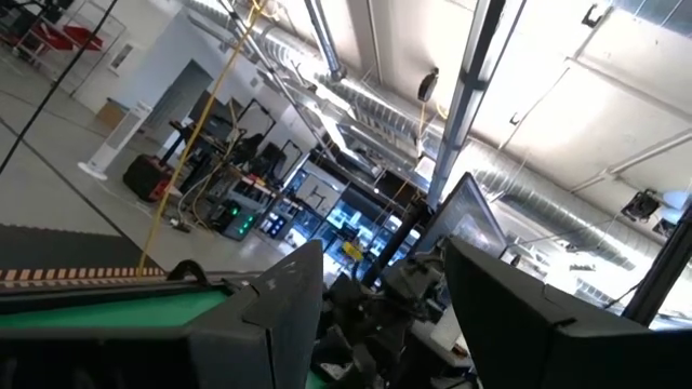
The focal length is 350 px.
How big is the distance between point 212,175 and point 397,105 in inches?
95.22

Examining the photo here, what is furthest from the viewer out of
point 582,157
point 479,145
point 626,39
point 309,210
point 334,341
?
point 309,210

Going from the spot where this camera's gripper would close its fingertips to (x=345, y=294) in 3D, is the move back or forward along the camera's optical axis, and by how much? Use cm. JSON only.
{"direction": "forward", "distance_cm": 43.8}

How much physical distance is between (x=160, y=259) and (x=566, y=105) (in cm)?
349.2

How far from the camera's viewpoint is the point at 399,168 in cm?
502.2

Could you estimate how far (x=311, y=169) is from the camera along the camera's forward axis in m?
5.199

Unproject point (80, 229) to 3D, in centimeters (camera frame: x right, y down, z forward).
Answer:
(-185.9, 22.3, 240.1)

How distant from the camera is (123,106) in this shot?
200.15 inches

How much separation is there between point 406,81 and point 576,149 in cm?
178.9

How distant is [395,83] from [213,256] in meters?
2.725

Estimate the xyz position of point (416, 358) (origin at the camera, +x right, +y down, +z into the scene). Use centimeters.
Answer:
(21.3, 50.5, 109.5)

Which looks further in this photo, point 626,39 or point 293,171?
point 293,171

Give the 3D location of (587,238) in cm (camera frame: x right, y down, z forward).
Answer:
(253.1, 43.3, 367.8)

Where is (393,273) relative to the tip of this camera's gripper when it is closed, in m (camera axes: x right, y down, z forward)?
(0.054, 0.091, 0.397)

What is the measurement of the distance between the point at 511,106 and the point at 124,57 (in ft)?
17.704

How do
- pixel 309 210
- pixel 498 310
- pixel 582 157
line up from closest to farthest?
pixel 498 310
pixel 582 157
pixel 309 210

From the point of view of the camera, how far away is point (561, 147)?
3.246 m

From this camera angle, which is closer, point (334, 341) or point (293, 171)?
point (334, 341)

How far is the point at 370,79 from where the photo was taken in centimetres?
412.4

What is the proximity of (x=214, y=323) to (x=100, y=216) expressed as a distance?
3.331 meters

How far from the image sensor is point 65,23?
16.434 ft

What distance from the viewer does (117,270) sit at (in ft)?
7.368

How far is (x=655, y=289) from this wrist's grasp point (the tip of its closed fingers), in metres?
0.729

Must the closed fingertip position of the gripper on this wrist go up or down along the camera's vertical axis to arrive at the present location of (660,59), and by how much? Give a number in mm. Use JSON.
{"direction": "up", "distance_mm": 855}

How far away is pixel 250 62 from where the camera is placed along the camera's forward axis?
5149 mm

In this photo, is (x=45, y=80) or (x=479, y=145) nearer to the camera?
(x=479, y=145)

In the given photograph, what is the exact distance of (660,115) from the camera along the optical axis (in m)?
2.404
